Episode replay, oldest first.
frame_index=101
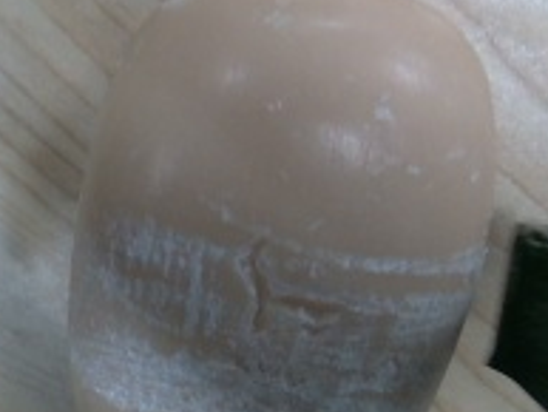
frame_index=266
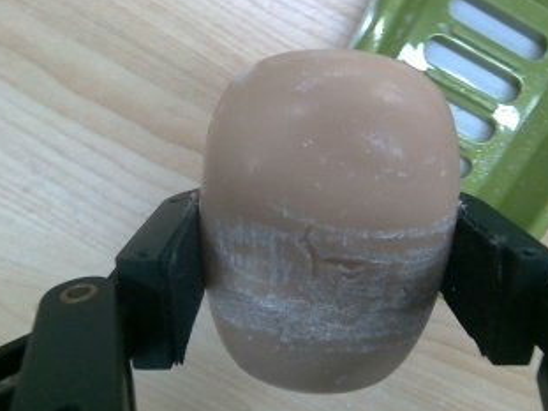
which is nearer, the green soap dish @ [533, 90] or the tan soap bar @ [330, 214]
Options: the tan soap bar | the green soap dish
the tan soap bar
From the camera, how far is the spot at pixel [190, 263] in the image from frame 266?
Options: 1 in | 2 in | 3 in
3 in
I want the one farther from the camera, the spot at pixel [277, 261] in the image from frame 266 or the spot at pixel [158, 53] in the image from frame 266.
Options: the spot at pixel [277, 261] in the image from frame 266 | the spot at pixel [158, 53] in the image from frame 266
the spot at pixel [158, 53] in the image from frame 266
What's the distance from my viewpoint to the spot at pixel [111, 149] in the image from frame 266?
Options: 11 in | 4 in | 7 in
7 in
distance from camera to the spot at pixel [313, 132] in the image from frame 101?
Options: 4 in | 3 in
3 in
